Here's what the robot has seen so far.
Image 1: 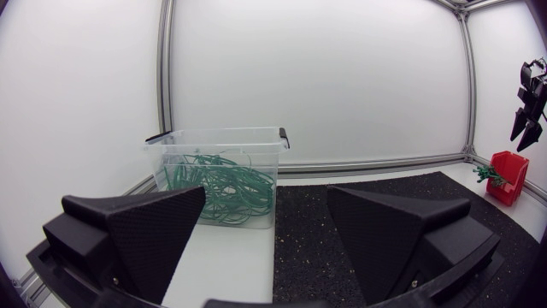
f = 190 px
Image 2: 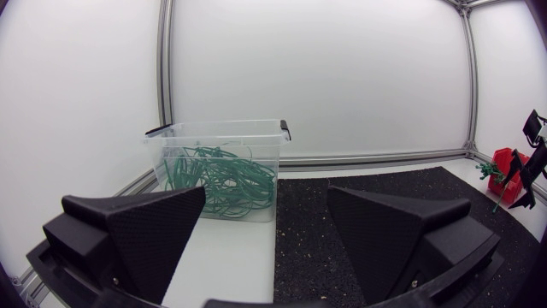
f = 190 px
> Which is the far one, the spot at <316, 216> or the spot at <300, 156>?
the spot at <300, 156>
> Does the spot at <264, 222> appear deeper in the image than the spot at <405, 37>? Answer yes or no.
no
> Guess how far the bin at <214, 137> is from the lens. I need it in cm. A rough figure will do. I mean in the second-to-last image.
48 centimetres
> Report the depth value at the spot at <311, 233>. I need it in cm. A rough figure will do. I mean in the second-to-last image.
31 centimetres
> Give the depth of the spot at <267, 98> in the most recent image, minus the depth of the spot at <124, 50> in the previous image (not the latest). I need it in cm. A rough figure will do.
22 centimetres
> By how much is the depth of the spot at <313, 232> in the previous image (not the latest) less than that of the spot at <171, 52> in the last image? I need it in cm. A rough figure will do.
26 centimetres
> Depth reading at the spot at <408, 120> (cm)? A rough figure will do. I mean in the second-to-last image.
59 centimetres
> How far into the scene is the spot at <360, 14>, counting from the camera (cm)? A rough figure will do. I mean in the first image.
52 centimetres
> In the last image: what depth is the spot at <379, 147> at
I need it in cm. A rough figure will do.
61 centimetres
